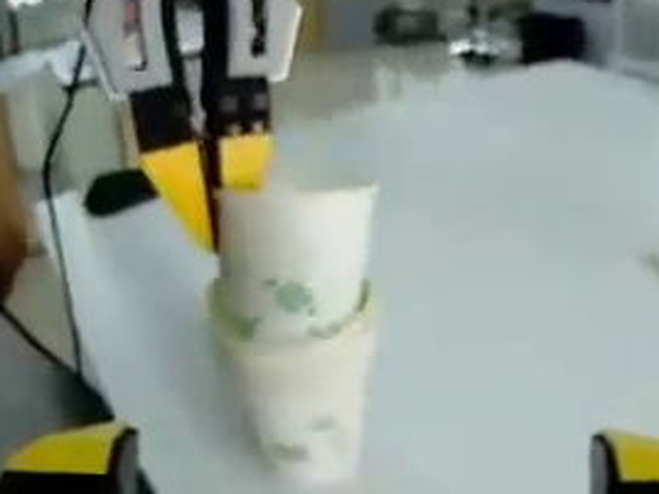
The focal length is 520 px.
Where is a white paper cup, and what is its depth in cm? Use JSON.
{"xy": [301, 389], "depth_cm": 19.8}
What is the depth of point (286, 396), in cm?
19.9
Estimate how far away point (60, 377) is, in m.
0.314
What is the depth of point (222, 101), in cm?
18.0
